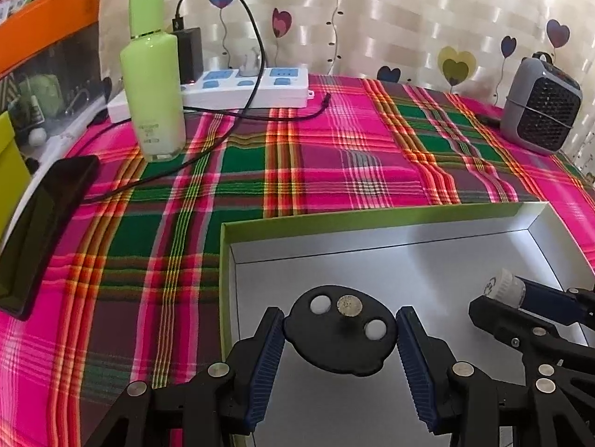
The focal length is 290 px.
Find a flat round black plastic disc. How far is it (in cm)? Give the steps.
Location: (342, 336)
Edges: (294, 303), (387, 357)
Size in the image = √((387 − 294)² + (357 − 303)²) = 108 px
True size ≈ 4.2 cm
Distance from the camera = focal length × true size ÷ size in the image = 290 × 4.2 ÷ 108 = 11.3 cm
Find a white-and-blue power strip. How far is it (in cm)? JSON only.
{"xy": [247, 87], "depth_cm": 26.4}
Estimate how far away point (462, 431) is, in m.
0.051
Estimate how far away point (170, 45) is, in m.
0.151
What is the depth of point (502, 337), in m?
0.122
